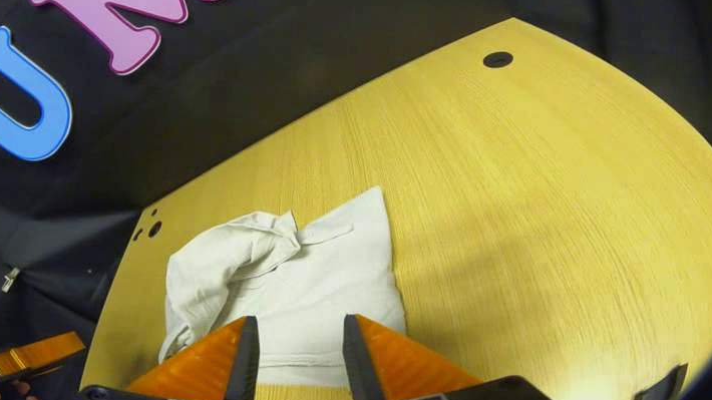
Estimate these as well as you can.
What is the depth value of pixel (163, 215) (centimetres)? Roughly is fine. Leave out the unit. 80
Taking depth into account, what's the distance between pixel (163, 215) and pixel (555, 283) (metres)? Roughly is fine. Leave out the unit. 0.92
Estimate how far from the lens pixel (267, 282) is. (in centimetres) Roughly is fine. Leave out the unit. 41
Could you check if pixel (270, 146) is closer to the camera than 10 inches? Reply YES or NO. NO
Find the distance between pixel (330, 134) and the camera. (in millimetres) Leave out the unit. 625
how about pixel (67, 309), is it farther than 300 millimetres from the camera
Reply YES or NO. YES
